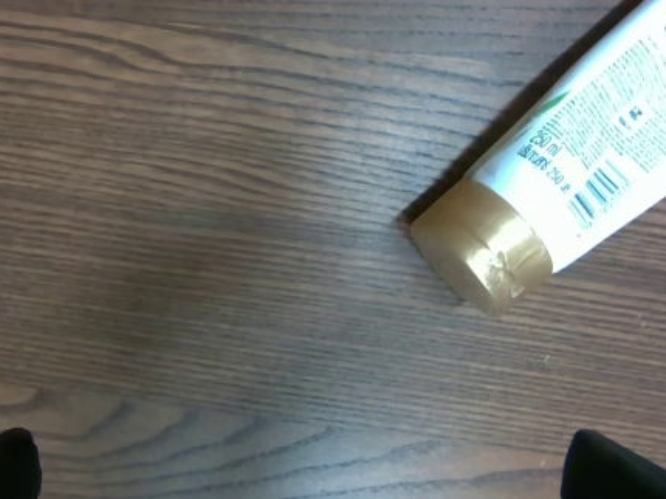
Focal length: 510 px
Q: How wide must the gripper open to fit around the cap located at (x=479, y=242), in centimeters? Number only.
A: 4.6
